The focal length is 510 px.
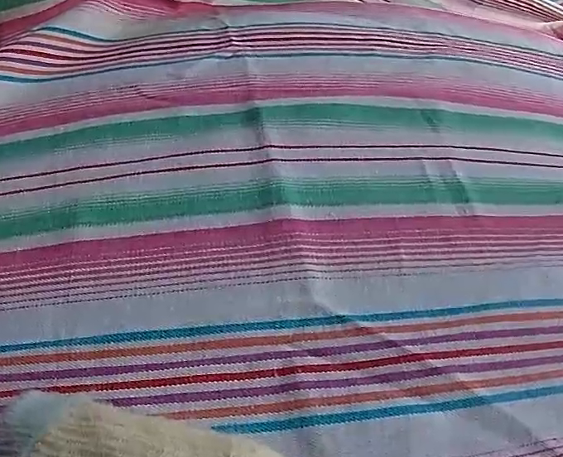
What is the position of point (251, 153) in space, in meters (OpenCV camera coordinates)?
(-0.011, -0.029, 0.197)

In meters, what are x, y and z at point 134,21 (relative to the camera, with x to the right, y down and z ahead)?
(-0.073, -0.120, 0.262)

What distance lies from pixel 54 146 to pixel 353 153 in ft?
0.40

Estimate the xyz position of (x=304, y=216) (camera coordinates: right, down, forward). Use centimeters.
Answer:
(0.8, -0.4, 17.8)

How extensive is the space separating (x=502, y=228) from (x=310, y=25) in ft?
0.51

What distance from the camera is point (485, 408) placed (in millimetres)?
137

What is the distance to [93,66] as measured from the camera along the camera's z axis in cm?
23.6

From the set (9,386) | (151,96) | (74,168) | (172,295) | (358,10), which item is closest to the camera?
(9,386)

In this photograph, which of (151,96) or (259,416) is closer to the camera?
(259,416)

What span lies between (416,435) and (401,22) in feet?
0.81

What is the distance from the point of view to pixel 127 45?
25.0cm

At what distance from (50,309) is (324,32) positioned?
0.683 ft

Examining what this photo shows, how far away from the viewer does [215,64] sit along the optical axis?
0.784 feet

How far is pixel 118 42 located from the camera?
25.2 centimetres

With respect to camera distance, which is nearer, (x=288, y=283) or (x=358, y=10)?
(x=288, y=283)

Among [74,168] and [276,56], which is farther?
[276,56]

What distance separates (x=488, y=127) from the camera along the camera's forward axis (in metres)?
0.23

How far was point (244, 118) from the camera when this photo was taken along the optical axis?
21.1cm

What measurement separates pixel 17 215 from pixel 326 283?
11.2 centimetres

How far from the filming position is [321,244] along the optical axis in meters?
0.17

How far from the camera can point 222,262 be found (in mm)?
161

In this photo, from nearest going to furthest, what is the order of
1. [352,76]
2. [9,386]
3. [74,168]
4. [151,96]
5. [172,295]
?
[9,386]
[172,295]
[74,168]
[151,96]
[352,76]

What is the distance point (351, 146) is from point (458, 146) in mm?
51
